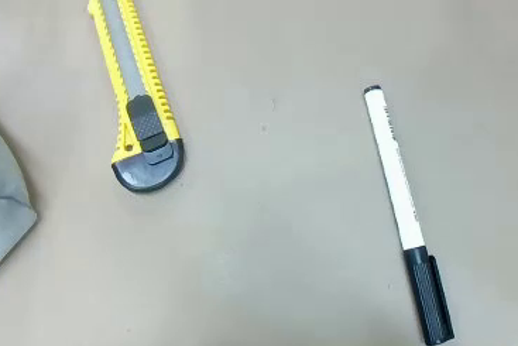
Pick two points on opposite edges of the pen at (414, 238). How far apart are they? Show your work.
Physical size ≈ 14.1 cm
Opposite edges: (377, 86), (441, 344)
Apparent size = √((441 - 377)² + (344 - 86)²) = 266 px
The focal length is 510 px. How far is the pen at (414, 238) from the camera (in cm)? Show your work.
Distance from the camera = focal length · physical size / apparent size = 510 · 14.1 / 266 = 27.0 cm
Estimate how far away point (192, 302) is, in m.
0.24
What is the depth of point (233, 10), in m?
0.27
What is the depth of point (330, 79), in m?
0.27
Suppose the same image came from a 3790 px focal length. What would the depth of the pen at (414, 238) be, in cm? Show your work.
Distance from the camera = focal length · physical size / apparent size = 3790 · 14.1 / 266 = 200.9 cm
